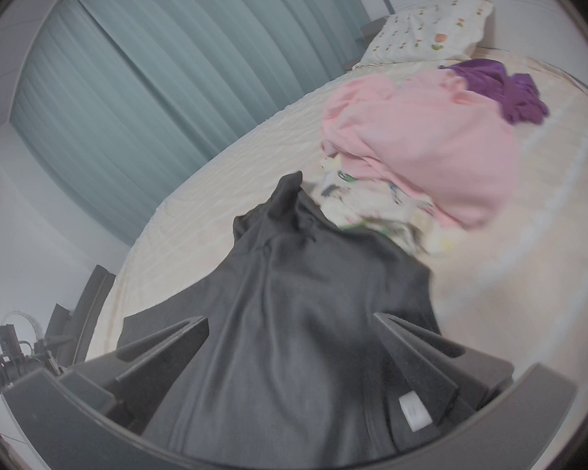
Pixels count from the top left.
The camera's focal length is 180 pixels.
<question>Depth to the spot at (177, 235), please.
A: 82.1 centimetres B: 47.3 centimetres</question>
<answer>B: 47.3 centimetres</answer>
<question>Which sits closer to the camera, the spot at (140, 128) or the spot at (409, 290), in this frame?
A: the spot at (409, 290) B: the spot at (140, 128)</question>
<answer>A: the spot at (409, 290)</answer>
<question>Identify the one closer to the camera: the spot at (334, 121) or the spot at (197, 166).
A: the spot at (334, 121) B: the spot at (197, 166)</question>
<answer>A: the spot at (334, 121)</answer>
